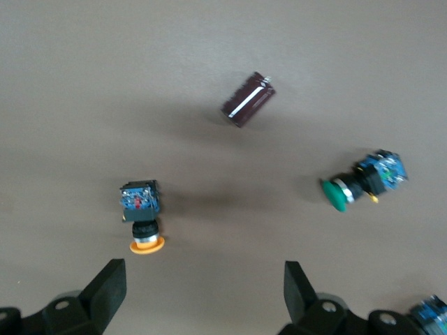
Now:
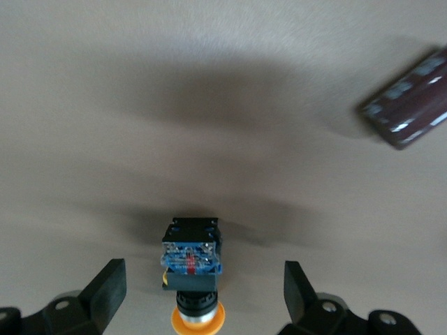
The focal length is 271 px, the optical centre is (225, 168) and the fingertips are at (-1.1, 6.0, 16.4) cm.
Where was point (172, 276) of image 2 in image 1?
[127, 212]
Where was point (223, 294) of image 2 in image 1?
[165, 232]
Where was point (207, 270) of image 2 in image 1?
[146, 205]
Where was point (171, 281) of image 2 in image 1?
[127, 216]
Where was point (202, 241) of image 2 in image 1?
[142, 187]
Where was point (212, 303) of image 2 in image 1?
[154, 231]
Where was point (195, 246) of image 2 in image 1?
[138, 191]
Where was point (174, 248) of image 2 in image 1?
[127, 193]
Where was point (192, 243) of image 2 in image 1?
[136, 188]
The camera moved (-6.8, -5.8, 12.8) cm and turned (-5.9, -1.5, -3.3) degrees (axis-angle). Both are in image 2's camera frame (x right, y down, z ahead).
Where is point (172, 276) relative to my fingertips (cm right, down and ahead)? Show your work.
Match in image 1: (127, 212)
Lens distortion: small
With the camera's turn undone = (127, 212) rotated by (5.9, 1.5, 3.3) degrees = (134, 178)
Shift in y = 178 - 276 = -98 px
Pixels from centre = 178 - 168 = 10 px
Depth = (focal length * move down - pixels from centre * move ahead) / shift = (271 * (-5.8) - 10 * 12.8) / (-98) = (-1571.8 - 128) / (-98) = -1699.8 / (-98) = 17.3 cm
Right of the camera = (x - centre x) * depth / focal length = (172 - 225) * 17.3 / 271 = -3.4 cm
Down from the camera = (y - centre y) * depth / focal length = (276 - 168) * 17.3 / 271 = 6.9 cm
From the fingertips = (right, down, depth) - fingertips = (-3.4, 6.9, 17.3) - (-1.1, 6.0, 16.4) = (-2.3, 0.9, 0.9) cm
Would closing now pinch that exact spot? maybe
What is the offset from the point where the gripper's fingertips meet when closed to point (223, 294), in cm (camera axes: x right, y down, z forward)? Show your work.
Match in image 1: (165, 232)
Lens distortion: small
With the camera's turn undone = (165, 232) rotated by (5.9, 1.5, 3.3) degrees = (171, 200)
Shift in y = 200 - 294 = -94 px
Pixels from centre = 200 - 168 = 32 px
Depth = (focal length * move down - pixels from centre * move ahead) / shift = (271 * (-5.8) - 32 * 12.8) / (-94) = (-1571.8 - 409.6) / (-94) = -1981.4 / (-94) = 21.1 cm
Right of the camera = (x - centre x) * depth / focal length = (223 - 225) * 21.1 / 271 = -0.2 cm
Down from the camera = (y - centre y) * depth / focal length = (294 - 168) * 21.1 / 271 = 9.8 cm
From the fingertips = (right, down, depth) - fingertips = (-0.2, 9.8, 21.1) - (-1.1, 6.0, 16.4) = (0.9, 3.8, 4.7) cm
Would closing now pinch that exact spot? no
